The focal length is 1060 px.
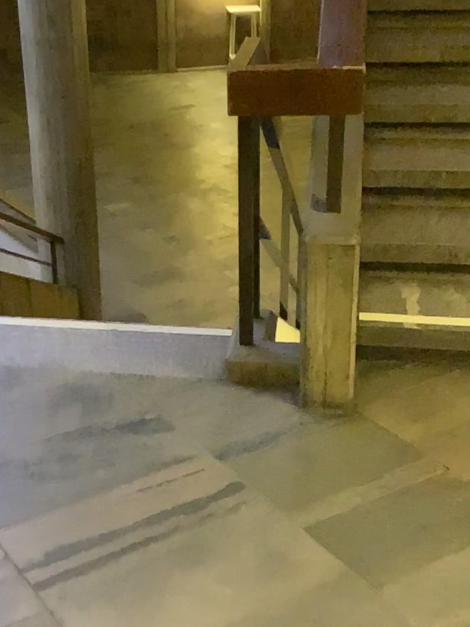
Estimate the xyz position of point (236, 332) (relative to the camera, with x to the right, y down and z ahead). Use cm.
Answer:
(0, 6, 311)

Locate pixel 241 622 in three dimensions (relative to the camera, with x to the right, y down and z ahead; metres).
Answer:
(0.01, 0.61, 2.11)

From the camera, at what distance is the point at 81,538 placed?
2.35m

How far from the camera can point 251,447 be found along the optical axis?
2709 millimetres

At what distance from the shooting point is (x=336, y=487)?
100 inches

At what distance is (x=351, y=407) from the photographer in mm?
2883

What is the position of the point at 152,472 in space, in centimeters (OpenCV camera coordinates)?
(-20, 39, 260)

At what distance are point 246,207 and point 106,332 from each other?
2.23 ft

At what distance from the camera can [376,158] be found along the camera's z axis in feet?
12.3

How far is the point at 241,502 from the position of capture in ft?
8.17

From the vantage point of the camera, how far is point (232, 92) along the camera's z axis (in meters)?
2.64

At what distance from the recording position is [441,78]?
3980mm

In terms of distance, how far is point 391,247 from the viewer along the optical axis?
11.2 feet
